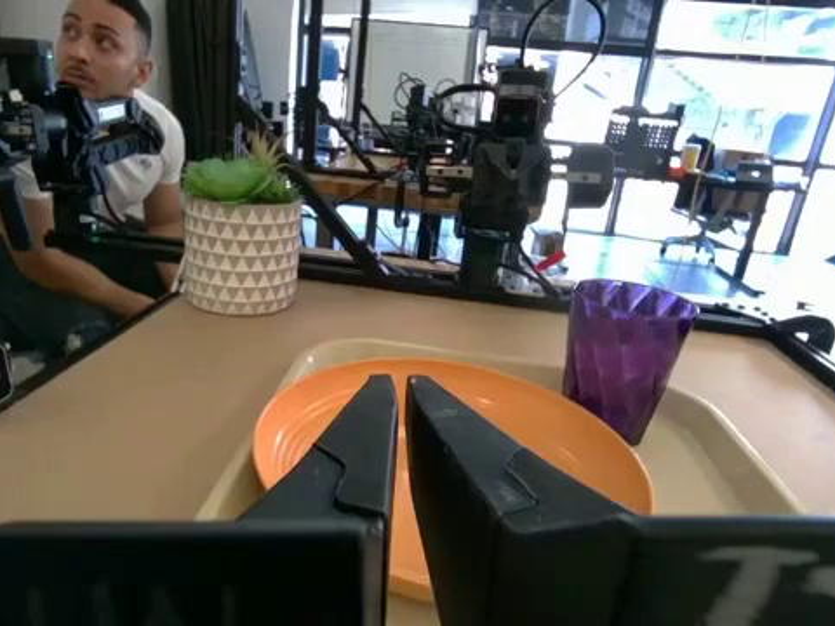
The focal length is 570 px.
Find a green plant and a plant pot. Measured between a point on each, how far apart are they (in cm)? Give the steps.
Green plant: at (242, 179), depth ≈ 62.9 cm
Plant pot: at (242, 235), depth ≈ 62.1 cm
Offset in the image plane ≈ 6.3 cm
Depth offset = 62.9 - 62.1 = 0.8 cm
Straight-line distance = √(offset in the image plane² + depth offset²) = √(6.3² + 0.8²) = 6.4 cm
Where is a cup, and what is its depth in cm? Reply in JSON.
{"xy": [632, 320], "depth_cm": 41.0}
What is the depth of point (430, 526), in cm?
8.6
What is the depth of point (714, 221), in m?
3.853
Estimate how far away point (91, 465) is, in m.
0.383
